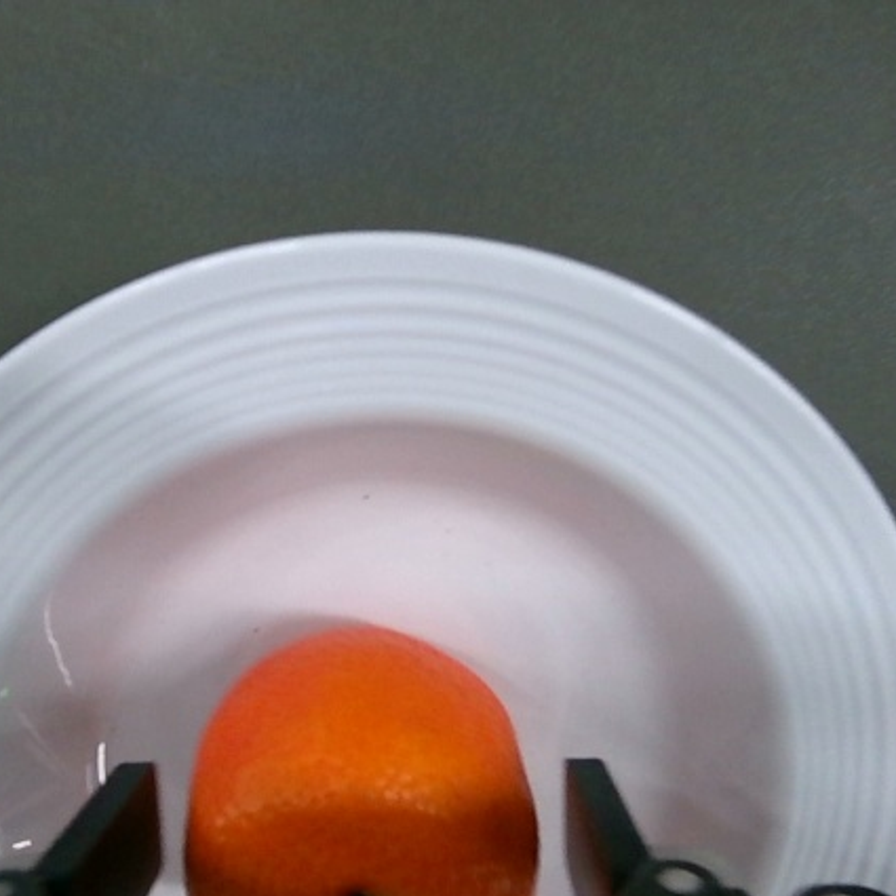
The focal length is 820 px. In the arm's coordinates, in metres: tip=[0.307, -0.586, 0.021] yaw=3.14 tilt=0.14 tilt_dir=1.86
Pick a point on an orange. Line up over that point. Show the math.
Orange: at (361, 814)
Spot straight below the gripper: (364, 823)
Gap right in the picture ~ 0.001 m
Gap up in the picture ~ 0.023 m
Picture right, in the arm's axes = (cos(yaw), sin(yaw)) = (cos(3.14), sin(3.14)) = (-1.000, 0.002)
Picture up, in the arm's axes = (-sin(yaw), cos(yaw)) = (-0.002, -1.000)
Move = gap right * picture right + gap up * picture up = 0.001 * (-1.000, 0.002) + 0.023 * (-0.002, -1.000) = (-0.001, -0.023) m
New position = tip + move = (0.307, -0.586) + (-0.001, -0.023) = (0.306, -0.609) m
Distance to move = sqrt((-0.001)**2 + (-0.023)**2) = 0.023 m
Lined up to begin with (within 0.02 m)? 0.023 >= 0.02, so no
